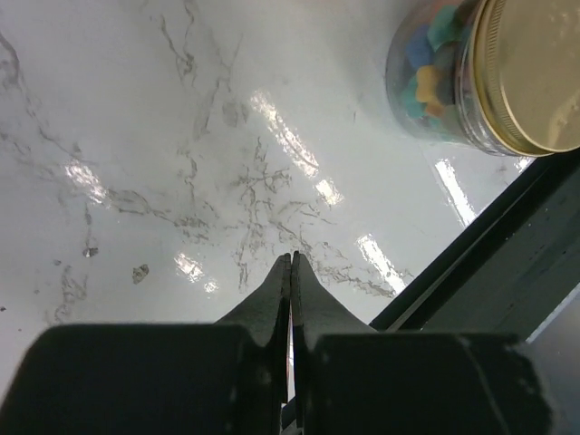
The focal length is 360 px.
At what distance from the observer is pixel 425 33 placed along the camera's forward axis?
177 millimetres

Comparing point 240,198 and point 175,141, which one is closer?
point 175,141

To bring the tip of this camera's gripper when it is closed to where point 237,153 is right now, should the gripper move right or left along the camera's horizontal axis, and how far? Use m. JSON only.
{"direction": "left", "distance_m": 0.027}

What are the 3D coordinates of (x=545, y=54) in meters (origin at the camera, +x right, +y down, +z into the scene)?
(0.104, -0.068, 0.147)

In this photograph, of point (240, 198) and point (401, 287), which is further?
point (401, 287)

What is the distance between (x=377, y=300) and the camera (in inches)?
9.74

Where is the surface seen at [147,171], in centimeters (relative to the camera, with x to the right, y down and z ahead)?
(-6.9, -2.2, 16.6)

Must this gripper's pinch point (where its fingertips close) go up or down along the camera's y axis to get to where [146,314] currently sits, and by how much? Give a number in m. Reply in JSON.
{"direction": "down", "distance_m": 0.032}

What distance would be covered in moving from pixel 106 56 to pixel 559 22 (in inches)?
7.37

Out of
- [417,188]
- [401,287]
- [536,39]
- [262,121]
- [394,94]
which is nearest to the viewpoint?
[536,39]

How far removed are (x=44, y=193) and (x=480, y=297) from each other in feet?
0.990

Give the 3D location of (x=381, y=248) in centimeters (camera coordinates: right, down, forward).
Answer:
(5.7, 2.0, 23.6)

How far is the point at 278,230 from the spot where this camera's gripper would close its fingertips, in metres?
0.055

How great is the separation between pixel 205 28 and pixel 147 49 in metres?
0.027

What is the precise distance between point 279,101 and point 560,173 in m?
0.253

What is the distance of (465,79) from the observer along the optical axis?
0.151 metres

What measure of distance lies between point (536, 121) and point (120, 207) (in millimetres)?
190

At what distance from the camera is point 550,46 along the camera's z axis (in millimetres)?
146

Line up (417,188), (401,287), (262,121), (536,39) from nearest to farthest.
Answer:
(536,39), (262,121), (417,188), (401,287)

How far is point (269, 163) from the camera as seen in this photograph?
189 millimetres

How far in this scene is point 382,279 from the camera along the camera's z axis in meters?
0.244

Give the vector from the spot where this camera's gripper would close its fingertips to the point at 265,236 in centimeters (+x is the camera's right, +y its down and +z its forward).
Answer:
(-1.5, -0.8, 5.1)

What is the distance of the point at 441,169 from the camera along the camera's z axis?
0.775ft

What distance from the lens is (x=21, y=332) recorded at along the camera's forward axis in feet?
0.542

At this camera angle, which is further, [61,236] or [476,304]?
[476,304]

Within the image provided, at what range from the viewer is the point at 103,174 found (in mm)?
160

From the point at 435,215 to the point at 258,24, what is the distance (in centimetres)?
16.5
